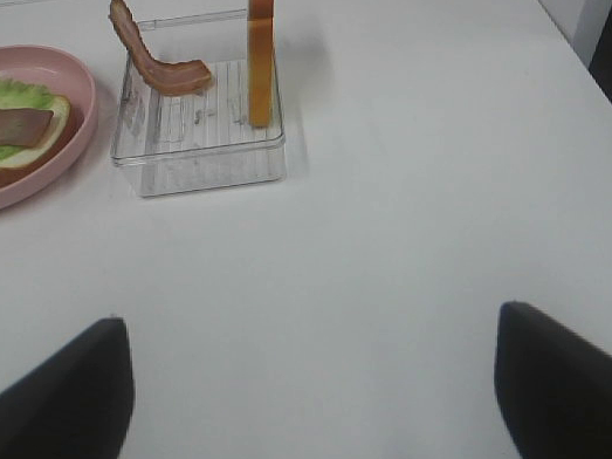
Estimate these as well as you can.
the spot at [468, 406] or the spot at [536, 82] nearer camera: spot at [468, 406]
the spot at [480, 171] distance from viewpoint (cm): 46.4
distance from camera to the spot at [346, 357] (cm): 37.7
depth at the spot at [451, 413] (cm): 35.0
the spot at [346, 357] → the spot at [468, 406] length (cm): 7.7
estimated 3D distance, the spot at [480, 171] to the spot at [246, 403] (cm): 25.2
